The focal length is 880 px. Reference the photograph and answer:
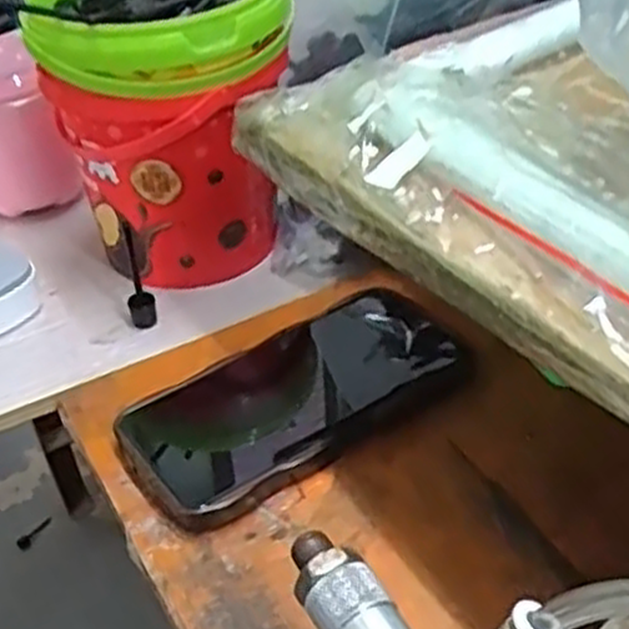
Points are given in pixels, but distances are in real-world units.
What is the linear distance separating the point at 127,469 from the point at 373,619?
17.2 centimetres

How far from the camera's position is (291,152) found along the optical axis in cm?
35.6

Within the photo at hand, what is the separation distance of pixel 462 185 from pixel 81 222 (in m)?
0.332

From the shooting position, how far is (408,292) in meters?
0.487

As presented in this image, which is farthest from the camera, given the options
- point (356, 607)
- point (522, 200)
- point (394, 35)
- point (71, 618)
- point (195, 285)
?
point (71, 618)

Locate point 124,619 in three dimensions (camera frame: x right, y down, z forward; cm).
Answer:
(-24.6, 39.4, 110.0)

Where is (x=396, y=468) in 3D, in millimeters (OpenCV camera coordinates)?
(36, 68, 388)

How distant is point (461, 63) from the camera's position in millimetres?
355

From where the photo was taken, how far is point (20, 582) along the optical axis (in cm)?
118.4

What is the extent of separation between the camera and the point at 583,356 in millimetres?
246

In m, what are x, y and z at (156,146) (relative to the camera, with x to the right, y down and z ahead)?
(-0.079, -0.083, 0.441)

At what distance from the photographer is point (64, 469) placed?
1.200 meters

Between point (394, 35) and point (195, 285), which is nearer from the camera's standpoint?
point (394, 35)

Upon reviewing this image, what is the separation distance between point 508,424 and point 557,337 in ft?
0.503

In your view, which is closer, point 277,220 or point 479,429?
point 479,429

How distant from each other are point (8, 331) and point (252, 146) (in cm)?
19.5

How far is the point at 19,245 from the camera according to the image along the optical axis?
54.7cm

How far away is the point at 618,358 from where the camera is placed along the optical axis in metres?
0.238

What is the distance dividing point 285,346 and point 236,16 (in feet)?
0.684

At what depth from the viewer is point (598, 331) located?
0.803ft

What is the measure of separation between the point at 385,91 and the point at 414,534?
176 millimetres

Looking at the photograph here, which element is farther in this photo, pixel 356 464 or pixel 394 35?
pixel 394 35

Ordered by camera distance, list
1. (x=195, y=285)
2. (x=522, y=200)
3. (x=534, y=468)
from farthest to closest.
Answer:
(x=195, y=285)
(x=534, y=468)
(x=522, y=200)
